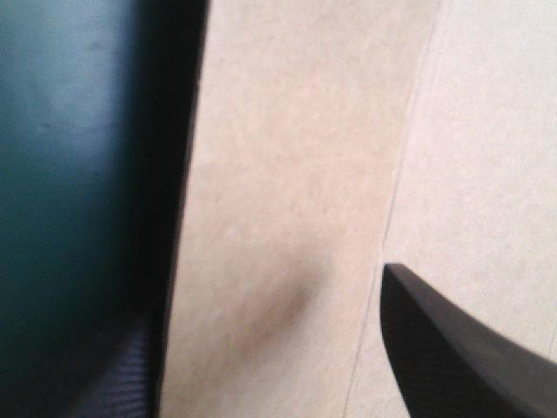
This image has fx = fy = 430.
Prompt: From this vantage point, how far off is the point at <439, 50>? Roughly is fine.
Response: Looks like 157 mm.

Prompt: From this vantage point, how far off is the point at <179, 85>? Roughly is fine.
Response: Looks like 113 mm.

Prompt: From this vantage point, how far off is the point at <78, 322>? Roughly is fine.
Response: Looks like 115 mm.

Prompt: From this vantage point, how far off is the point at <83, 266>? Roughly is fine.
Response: Looks like 112 mm.

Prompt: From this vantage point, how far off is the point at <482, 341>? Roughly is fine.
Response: Looks like 78 mm.

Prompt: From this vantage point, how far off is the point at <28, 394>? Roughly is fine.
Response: Looks like 67 mm.

